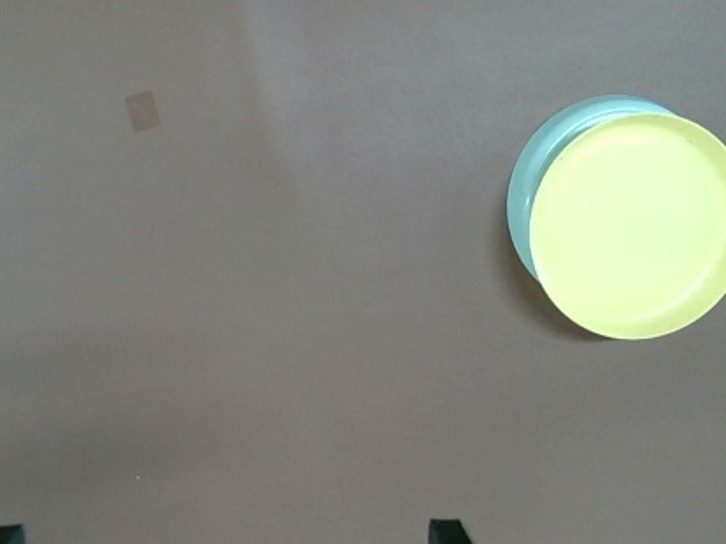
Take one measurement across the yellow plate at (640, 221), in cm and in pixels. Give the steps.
Physical span ≈ 18.3 cm
Edge pixels: (640, 114), (640, 337)
Apparent span = 337 - 114 = 223 px
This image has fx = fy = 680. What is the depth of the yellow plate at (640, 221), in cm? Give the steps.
Depth = focal length × physical span / apparent span = 680 × 18.3 / 223 = 55.8 cm
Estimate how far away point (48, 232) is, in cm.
57.5
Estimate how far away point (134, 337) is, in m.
0.587
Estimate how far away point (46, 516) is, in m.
0.605
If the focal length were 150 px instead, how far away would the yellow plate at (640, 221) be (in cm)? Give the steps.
Depth = focal length × physical span / apparent span = 150 × 18.3 / 223 = 12.3 cm
